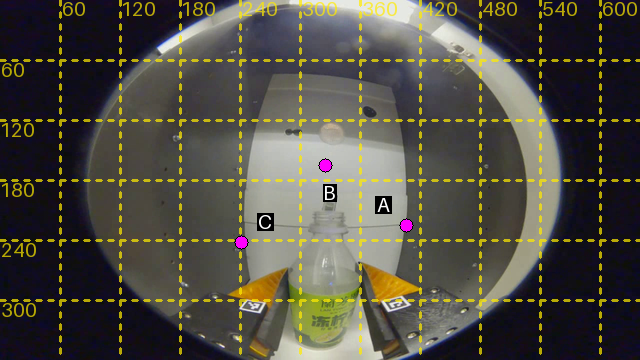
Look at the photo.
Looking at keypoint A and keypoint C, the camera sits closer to keypoint C.
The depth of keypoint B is 35.6 centimetres.
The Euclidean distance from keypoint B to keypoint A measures 26.3 centimetres.
